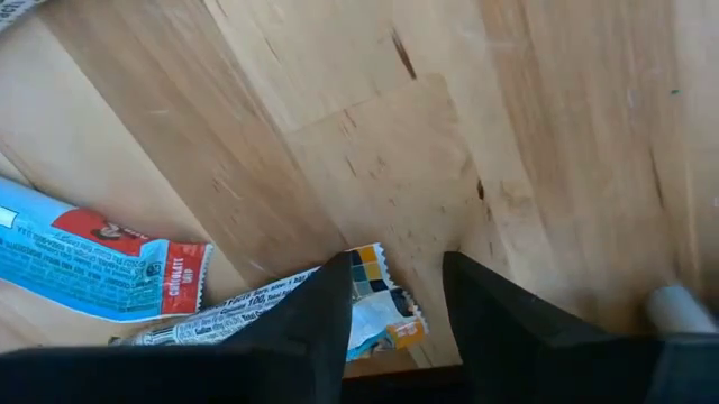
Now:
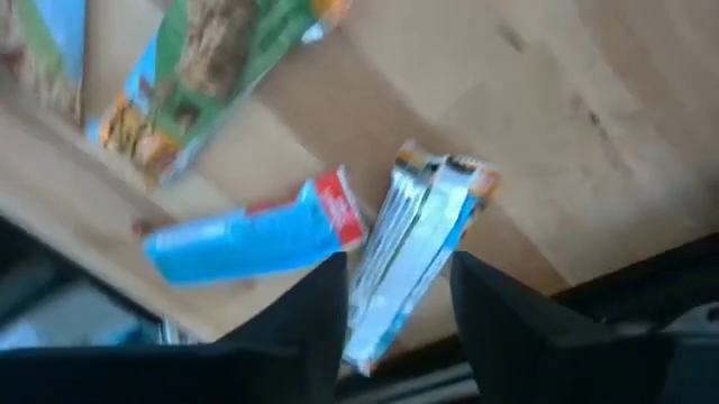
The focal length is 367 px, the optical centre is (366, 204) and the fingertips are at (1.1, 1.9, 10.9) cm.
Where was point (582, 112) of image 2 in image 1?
[470, 179]
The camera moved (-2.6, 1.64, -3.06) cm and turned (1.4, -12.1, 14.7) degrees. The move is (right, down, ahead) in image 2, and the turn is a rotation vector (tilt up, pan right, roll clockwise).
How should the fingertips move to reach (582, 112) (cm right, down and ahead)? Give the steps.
In image 1: (470, 179)
Lens distortion: small
Without the rotation = (470, 179) rotated by (-1.4, 12.1, -14.7) degrees = (549, 148)
Disparity in y = 148 − 112 = 36 px
Pixels from centre = 148 − 204 = -56 px
Depth = (focal length × move down − pixels from centre × move ahead) / disparity = (367 × 1.64 − (-56) × (-3.06)) / 36 = (601.88 − 171.36) / 36 = 430.52 / 36 = 12.0 cm
Right of the camera = (x − centre x) × depth / focal length = (582 − 366) × 12.0 / 367 = 7.1 cm
Down from the camera = (y − centre y) × depth / focal length = (112 − 204) × 12.0 / 367 = -3.0 cm
From the fingertips = (right, down, depth) − fingertips = (7.1, -3.0, 12.0) − (1.1, 1.9, 10.9) = (6.0, -4.9, 1.1) cm
Between the fingers? no
